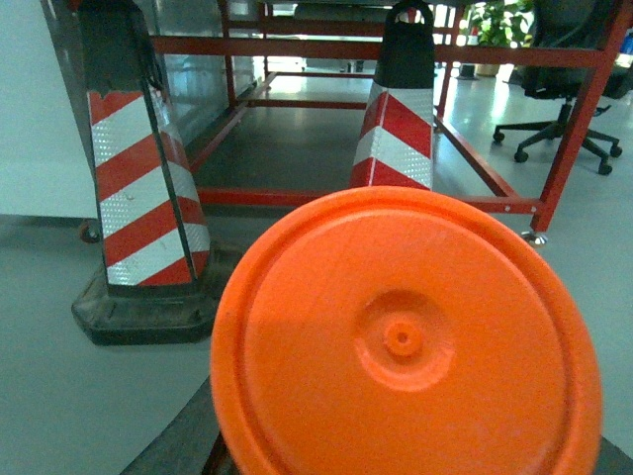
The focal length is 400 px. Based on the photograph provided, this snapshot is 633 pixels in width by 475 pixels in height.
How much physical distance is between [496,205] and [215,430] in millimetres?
1277

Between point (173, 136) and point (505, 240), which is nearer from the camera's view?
point (505, 240)

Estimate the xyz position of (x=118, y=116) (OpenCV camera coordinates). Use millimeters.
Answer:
(-374, -238, 726)

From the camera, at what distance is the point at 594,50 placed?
0.975 metres

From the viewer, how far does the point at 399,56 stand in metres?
0.748

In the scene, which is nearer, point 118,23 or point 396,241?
point 396,241

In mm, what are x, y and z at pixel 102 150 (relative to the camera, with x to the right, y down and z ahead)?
(-415, -179, 747)

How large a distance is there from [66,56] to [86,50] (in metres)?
0.348

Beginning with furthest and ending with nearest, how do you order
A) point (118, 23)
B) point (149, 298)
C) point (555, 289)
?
1. point (149, 298)
2. point (118, 23)
3. point (555, 289)

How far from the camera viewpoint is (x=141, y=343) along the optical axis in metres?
0.860

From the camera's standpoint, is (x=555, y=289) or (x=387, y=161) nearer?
(x=555, y=289)

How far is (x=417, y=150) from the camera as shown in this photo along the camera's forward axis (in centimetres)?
82.2

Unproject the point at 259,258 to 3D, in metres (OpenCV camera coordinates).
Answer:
(-0.011, 0.002, 0.068)

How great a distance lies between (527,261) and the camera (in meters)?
0.065

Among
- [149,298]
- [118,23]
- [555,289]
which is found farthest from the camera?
[149,298]

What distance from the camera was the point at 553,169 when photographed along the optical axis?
1181 mm

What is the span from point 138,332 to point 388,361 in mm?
883

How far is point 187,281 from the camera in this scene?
88.2cm

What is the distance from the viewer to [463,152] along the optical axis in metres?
1.705

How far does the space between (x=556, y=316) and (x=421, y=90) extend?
795mm

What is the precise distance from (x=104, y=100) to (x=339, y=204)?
80.0 cm

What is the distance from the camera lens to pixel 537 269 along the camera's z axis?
0.212 ft

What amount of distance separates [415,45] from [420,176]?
25.4 centimetres
